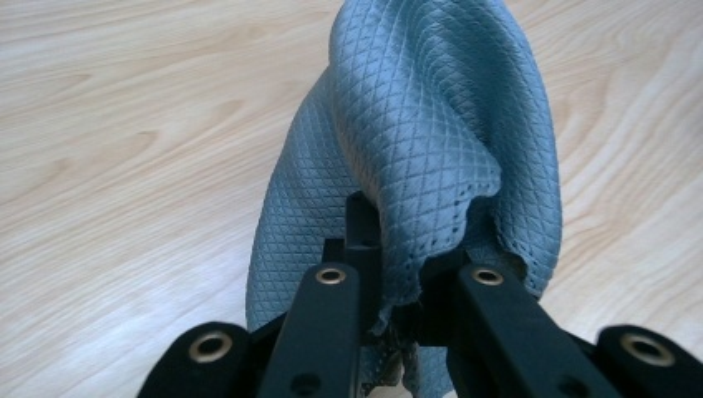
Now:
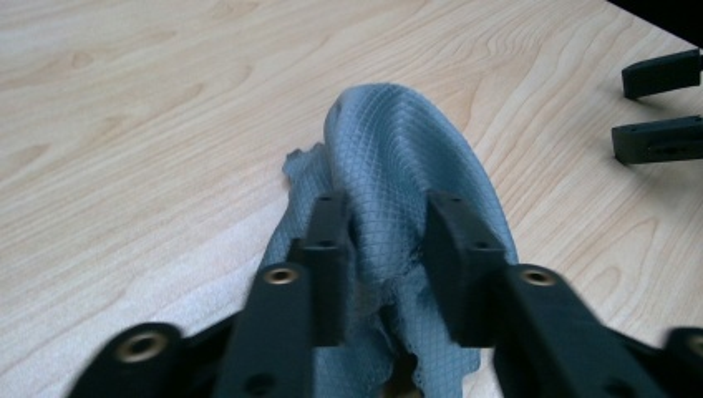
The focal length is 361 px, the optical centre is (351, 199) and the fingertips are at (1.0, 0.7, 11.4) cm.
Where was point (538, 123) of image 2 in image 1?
[674, 115]
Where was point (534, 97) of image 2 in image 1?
[668, 90]
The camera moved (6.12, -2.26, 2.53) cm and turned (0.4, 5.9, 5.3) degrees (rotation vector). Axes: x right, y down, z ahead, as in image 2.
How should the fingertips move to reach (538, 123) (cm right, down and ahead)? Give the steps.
In image 1: (674, 115)
Lens distortion: small
Corrected for the turn = (674, 115) rotated by (-0.4, -5.9, -5.3) degrees = (604, 99)
Parallax in x = 604 - 538 = 66 px
Pixels from centre = 604 - 351 = 253 px
Depth = (focal length * move right - pixels from centre * move ahead) / parallax = (361 * 6.12 - 253 * 2.53) / 66 = (2209.32 - 640.09) / 66 = 1569.23 / 66 = 23.8 cm
Right of the camera = (x - centre x) * depth / focal length = (538 - 351) * 23.8 / 361 = 12.3 cm
Down from the camera = (y - centre y) * depth / focal length = (123 - 199) * 23.8 / 361 = -5.0 cm
Offset = (right, down, depth) - fingertips = (12.3, -5.0, 23.8) - (1.0, 0.7, 11.4) = (11.3, -5.7, 12.4) cm
Is that point where the fingertips would close? no
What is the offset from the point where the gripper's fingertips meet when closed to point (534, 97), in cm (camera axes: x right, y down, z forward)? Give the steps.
In image 1: (668, 90)
Lens distortion: small
Corrected for the turn = (668, 90) rotated by (-0.4, -5.9, -5.3) degrees = (597, 76)
Parallax in x = 597 - 534 = 63 px
Pixels from centre = 597 - 351 = 246 px
Depth = (focal length * move right - pixels from centre * move ahead) / parallax = (361 * 6.12 - 246 * 2.53) / 63 = (2209.32 - 622.38) / 63 = 1586.94 / 63 = 25.2 cm
Right of the camera = (x - centre x) * depth / focal length = (534 - 351) * 25.2 / 361 = 12.8 cm
Down from the camera = (y - centre y) * depth / focal length = (97 - 199) * 25.2 / 361 = -7.1 cm
Offset = (right, down, depth) - fingertips = (12.8, -7.1, 25.2) - (1.0, 0.7, 11.4) = (11.8, -7.8, 13.8) cm
Is that point where the fingertips would close? no
